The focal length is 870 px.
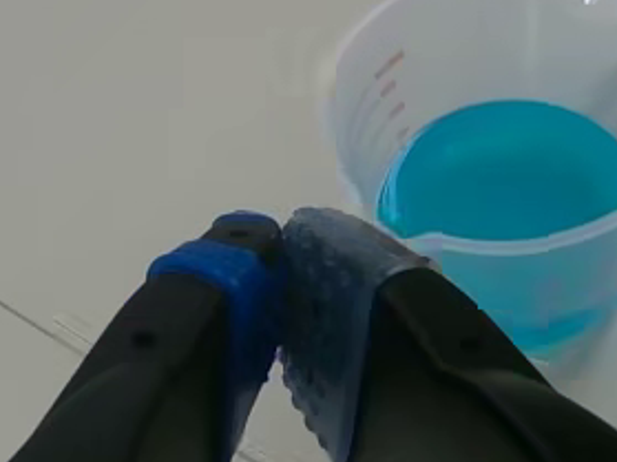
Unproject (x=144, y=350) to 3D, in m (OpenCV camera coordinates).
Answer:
(-0.015, 0.011, 0.079)

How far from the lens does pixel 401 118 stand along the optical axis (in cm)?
28.9

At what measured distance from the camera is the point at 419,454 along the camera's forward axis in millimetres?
83

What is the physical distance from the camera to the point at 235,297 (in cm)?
9.4

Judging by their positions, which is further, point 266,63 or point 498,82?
point 266,63

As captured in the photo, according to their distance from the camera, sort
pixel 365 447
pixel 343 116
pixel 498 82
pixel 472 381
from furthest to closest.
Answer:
pixel 498 82
pixel 343 116
pixel 365 447
pixel 472 381

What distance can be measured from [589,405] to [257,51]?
0.190 meters

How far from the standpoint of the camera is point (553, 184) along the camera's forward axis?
290 millimetres

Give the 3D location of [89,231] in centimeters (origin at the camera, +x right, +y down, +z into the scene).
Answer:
(-8.7, 0.0, 34.0)

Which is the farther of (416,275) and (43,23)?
(43,23)

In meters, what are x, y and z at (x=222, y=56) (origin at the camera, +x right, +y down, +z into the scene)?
(-0.037, -0.074, 0.368)

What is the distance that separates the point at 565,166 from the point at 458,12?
0.202 ft

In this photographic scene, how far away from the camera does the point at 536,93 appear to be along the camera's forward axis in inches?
11.43

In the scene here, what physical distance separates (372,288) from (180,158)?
26.5 cm

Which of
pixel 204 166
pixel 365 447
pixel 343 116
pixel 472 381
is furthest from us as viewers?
pixel 204 166

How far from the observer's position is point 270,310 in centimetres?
10.6

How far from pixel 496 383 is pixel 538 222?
224 mm

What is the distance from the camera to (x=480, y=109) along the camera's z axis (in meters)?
0.297

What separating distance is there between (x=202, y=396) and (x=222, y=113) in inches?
10.91

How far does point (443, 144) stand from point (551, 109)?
36 millimetres

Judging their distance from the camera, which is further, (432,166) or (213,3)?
(213,3)

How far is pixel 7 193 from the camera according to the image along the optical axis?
35.8 cm

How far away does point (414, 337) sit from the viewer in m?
0.083
